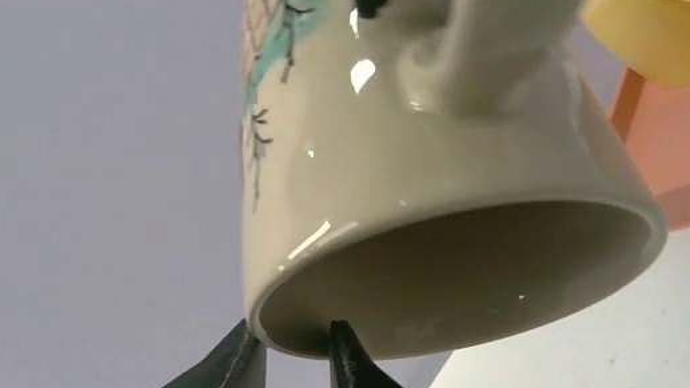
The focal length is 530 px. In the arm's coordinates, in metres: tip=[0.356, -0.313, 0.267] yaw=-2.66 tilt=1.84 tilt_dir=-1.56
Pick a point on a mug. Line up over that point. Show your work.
Mug: pixel (423, 171)
Spot straight below the gripper: (296, 330)
Gap right in the image ~ 0.057 m
Gap up in the image ~ -0.044 m (as if seen from straight overhead; perspective puts the point's pixel above the landing spot)
Image right, in the arm's axes = (cos(yaw), sin(yaw)) = (cos(-2.66), sin(-2.66)) = (-0.886, -0.463)
Image up, in the arm's axes = (-sin(yaw), cos(yaw)) = (0.463, -0.886)
Move = gap right * image right + gap up * image up = 0.057 * (-0.886, -0.463) + (-0.044) * (0.463, -0.886) = (-0.071, 0.013) m
Target = tip + move = (0.356, -0.313) + (-0.071, 0.013) = (0.285, -0.300) m
Length of the move = sqrt((-0.071)**2 + 0.013**2) = 0.072 m
Already lined up (within 0.02 m)? 0.072 >= 0.02, so no
